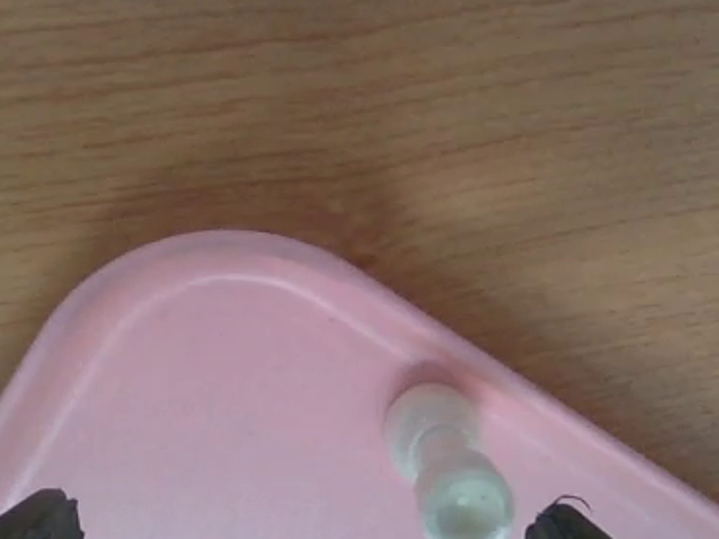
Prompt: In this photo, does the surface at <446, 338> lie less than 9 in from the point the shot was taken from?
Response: Yep.

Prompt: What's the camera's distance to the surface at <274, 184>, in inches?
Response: The surface at <274, 184> sits about 5.0 in away.

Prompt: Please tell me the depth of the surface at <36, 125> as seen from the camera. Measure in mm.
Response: Roughly 122 mm from the viewpoint.

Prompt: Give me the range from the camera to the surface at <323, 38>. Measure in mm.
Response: That's 124 mm.

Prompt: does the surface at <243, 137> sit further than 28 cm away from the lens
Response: Nope.

